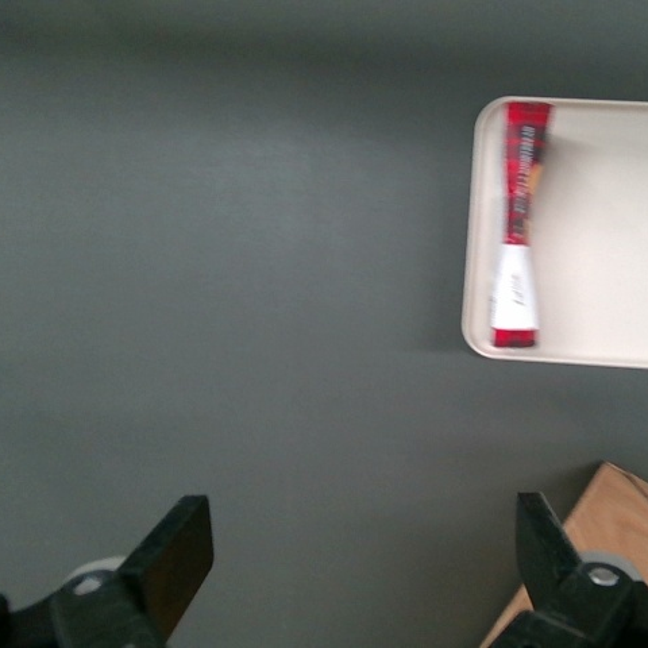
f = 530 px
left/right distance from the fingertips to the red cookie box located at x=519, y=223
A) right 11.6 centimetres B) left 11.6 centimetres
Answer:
A)
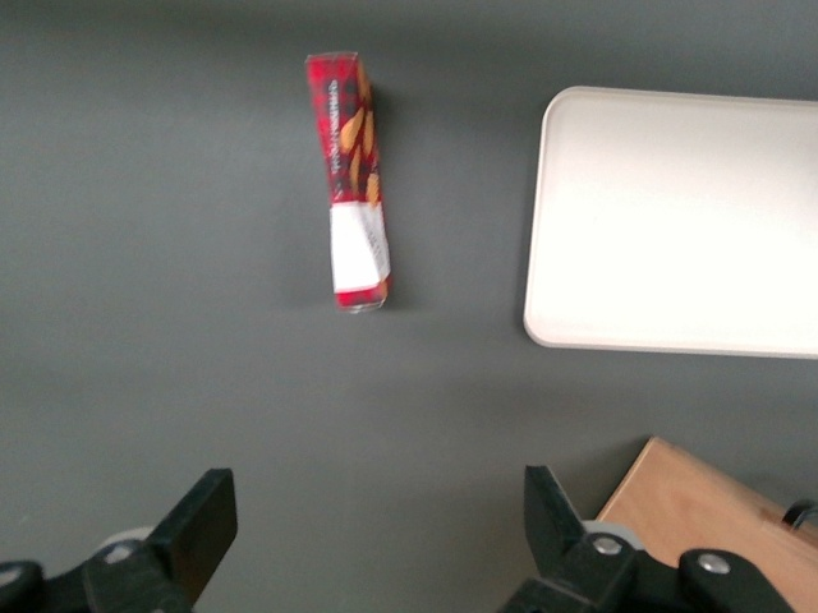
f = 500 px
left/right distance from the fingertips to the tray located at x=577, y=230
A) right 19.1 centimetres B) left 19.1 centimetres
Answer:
A)
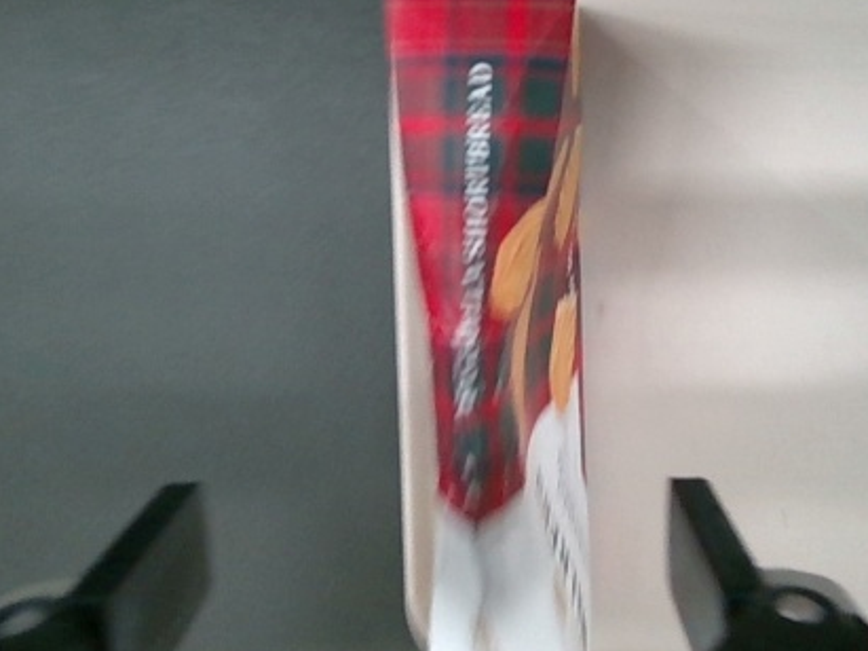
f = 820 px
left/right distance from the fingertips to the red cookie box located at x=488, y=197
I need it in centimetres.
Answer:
right 1.2 centimetres
